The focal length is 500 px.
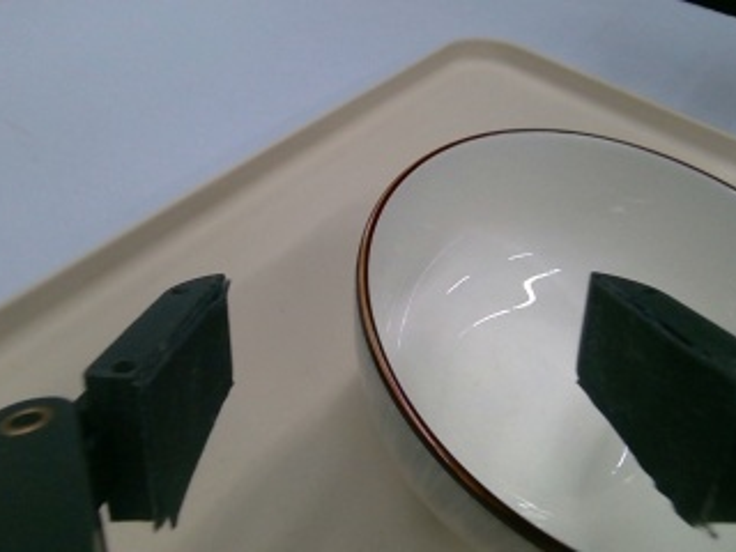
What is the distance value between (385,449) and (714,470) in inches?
3.58

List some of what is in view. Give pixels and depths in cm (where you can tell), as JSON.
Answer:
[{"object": "bowl", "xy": [580, 311]}, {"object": "tray", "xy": [258, 242], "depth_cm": 19.0}]

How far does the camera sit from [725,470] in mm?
68

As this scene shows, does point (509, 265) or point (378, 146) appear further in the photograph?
point (378, 146)

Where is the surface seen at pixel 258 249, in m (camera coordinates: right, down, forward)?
(-0.042, -0.010, 0.188)

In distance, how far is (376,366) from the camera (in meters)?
0.090

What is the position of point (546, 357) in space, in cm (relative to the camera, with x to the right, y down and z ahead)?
(6.0, 2.8, 17.2)

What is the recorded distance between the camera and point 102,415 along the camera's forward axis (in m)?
0.063

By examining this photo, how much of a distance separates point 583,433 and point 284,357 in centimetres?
9.6

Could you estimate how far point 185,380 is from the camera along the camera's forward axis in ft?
0.249

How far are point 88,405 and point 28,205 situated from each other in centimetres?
16.7

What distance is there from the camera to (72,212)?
0.630 ft

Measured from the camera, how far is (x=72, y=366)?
0.150 metres

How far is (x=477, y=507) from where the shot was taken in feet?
0.261

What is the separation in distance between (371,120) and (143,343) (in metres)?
0.200

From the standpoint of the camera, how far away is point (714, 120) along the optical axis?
284 millimetres

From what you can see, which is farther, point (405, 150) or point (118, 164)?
point (405, 150)

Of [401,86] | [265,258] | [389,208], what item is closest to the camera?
[389,208]
